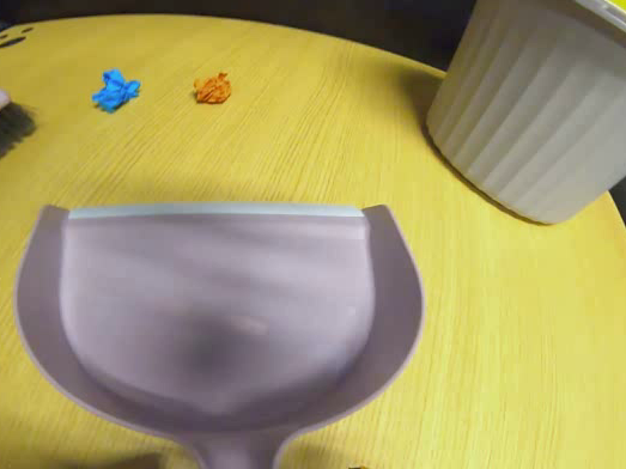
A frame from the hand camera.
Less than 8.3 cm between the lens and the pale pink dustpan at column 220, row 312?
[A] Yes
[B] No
[B]
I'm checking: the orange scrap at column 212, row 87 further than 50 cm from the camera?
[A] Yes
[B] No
[B]
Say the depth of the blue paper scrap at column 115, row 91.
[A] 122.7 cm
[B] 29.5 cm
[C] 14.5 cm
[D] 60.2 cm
[B]
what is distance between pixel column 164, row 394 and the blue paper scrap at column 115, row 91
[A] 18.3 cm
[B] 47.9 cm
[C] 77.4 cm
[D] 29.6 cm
[D]
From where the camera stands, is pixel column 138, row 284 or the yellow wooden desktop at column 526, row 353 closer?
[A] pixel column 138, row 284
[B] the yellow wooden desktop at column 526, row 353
[A]
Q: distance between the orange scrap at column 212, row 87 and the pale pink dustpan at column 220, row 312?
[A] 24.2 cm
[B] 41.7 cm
[A]
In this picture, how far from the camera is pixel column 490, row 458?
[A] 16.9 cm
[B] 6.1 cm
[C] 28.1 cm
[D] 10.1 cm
[A]
